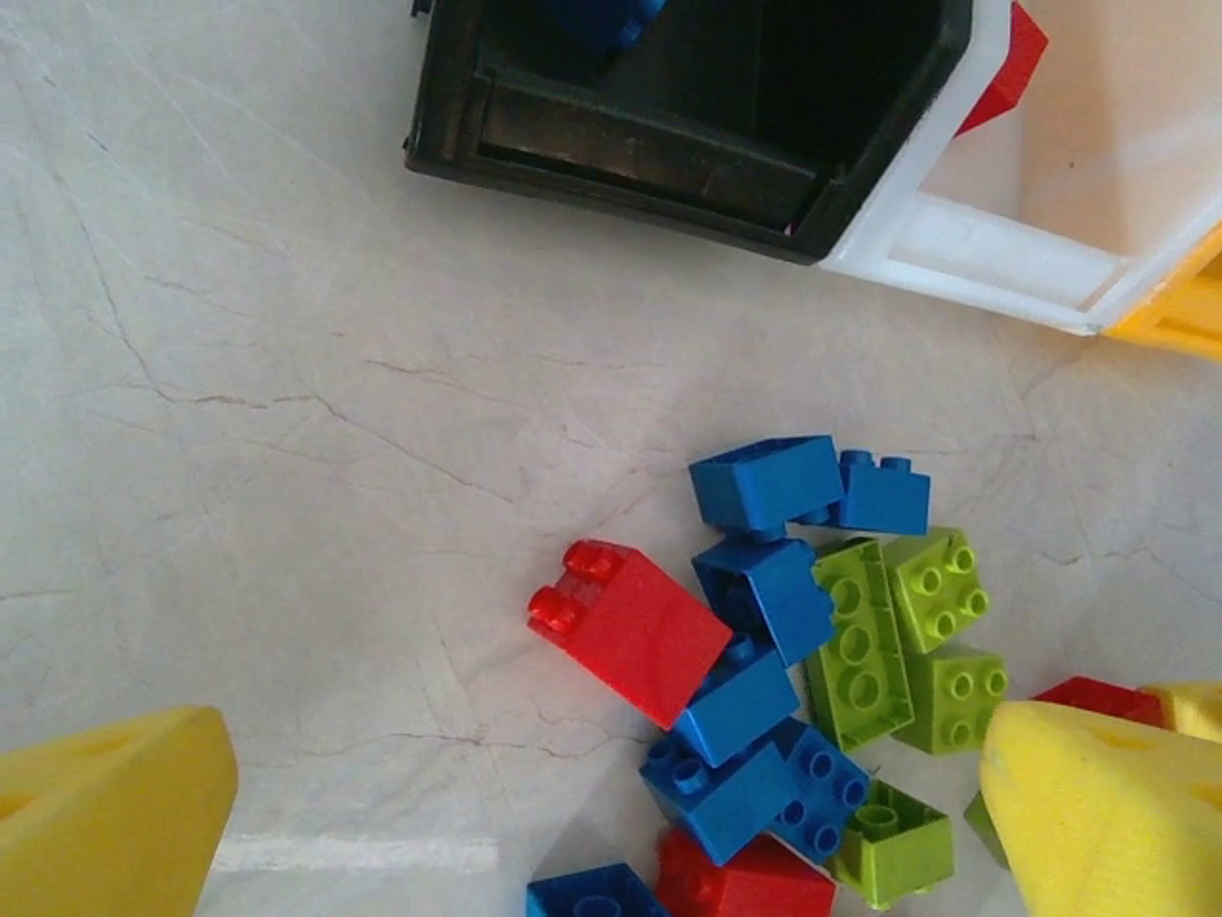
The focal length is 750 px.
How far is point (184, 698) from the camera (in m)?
0.18
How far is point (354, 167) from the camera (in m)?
0.20
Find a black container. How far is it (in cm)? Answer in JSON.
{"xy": [753, 119], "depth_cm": 23.9}
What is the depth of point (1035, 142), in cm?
28.3
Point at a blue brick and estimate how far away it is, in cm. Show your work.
Pixel: (760, 591)
Edge pixels: (745, 539), (796, 661)
Apparent size = sqrt((796 - 745)^2 + (661 - 539)^2) = 132 px
Actual size: about 3.7 cm
Depth = focal length * actual size / apparent size = 750 * 3.7 / 132 = 21.0 cm
